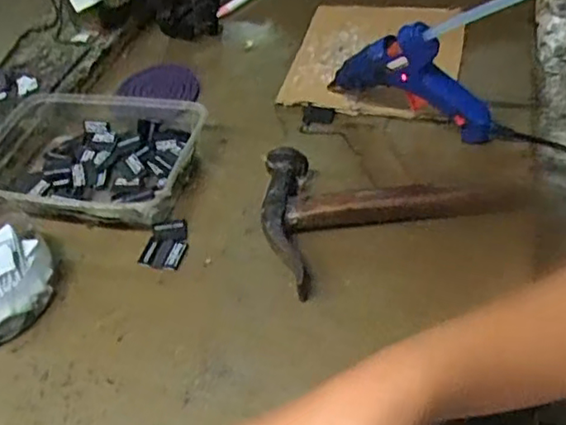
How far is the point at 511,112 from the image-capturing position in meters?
0.51

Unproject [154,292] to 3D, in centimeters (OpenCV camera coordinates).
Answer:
(-9.0, 5.6, 43.5)

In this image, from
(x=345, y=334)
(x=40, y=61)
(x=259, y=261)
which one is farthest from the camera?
(x=40, y=61)

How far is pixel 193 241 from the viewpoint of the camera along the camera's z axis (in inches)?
18.10

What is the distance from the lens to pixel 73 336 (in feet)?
1.37

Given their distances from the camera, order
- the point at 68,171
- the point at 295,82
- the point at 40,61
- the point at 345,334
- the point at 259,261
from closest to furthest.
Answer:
the point at 345,334
the point at 259,261
the point at 68,171
the point at 295,82
the point at 40,61

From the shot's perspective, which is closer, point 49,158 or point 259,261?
point 259,261

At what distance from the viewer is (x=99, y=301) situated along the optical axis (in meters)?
0.44

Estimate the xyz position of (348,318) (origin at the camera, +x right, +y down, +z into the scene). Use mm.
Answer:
(43, 70, 400)

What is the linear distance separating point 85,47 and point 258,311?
38.1 centimetres

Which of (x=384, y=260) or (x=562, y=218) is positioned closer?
(x=384, y=260)

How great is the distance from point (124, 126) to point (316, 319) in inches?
11.21

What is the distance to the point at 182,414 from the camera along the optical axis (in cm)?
36.6

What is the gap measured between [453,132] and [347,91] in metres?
0.10

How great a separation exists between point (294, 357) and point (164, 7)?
440 mm

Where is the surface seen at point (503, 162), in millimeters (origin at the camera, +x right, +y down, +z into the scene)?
(169, -38, 462)

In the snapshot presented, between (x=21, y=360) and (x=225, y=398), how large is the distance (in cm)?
14.3

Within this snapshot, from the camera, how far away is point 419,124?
51.4 centimetres

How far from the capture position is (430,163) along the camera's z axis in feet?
1.58

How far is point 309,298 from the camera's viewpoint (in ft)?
1.34

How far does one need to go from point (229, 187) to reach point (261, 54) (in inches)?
7.89

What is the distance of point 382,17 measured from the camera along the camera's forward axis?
631 millimetres
